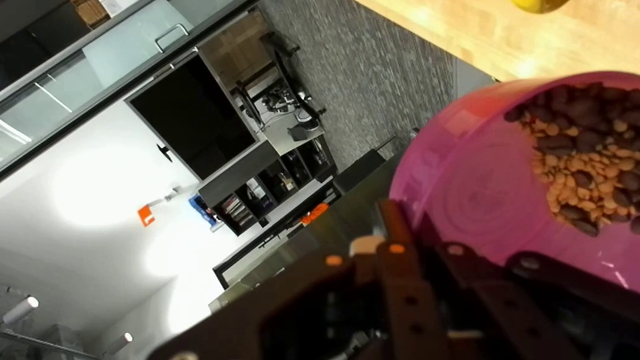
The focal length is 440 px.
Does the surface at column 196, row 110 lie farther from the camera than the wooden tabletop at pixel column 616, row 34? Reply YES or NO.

YES

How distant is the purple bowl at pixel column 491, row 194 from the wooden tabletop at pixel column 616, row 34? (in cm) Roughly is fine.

Best guess: 17 centimeters.

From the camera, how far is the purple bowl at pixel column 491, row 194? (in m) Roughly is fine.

Roughly 0.20 meters from the viewpoint.

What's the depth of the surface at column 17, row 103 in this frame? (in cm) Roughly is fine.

Close to 440 centimeters.

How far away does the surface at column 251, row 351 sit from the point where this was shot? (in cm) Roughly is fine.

Roughly 9 centimeters.

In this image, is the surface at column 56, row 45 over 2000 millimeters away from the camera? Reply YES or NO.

YES

